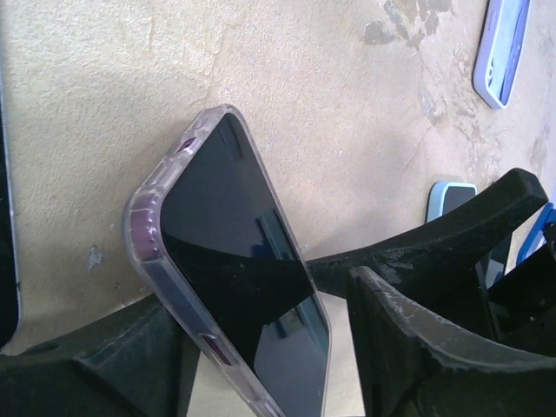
(1) From this vantage point, how far off is point (513, 41) in cm?
Solution: The depth is 35.6 cm.
(2) From this vantage point, how far off is point (61, 28) in cm?
Solution: The depth is 11.8 cm.
(3) From this vantage point, how far off is point (76, 175) in cm?
Solution: The depth is 12.7 cm.
(4) From this vantage point, how far off is point (286, 234) in cm?
Solution: The depth is 17.3 cm.
(5) From this vantage point, how far off is point (162, 373) in cm?
Solution: The depth is 10.2 cm.
(6) From this vantage point, how far off is point (251, 275) in cm?
Solution: The depth is 12.8 cm.
(7) So how far away from us is point (209, 159) in this picture in cm?
Solution: Estimated at 11.7 cm.
